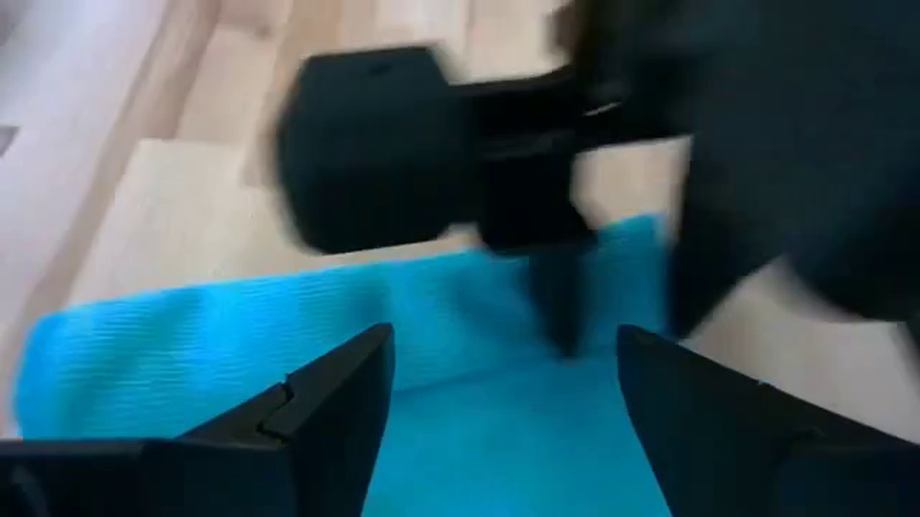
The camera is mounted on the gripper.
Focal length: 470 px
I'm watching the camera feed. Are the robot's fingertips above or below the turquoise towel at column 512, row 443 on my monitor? Above.
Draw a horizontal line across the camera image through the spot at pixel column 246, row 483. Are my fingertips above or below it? Above.
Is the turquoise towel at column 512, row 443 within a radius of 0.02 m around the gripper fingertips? No.
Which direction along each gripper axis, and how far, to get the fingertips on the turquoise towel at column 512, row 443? Right by 0.005 m, then down by 0.050 m, then forward by 0.024 m.
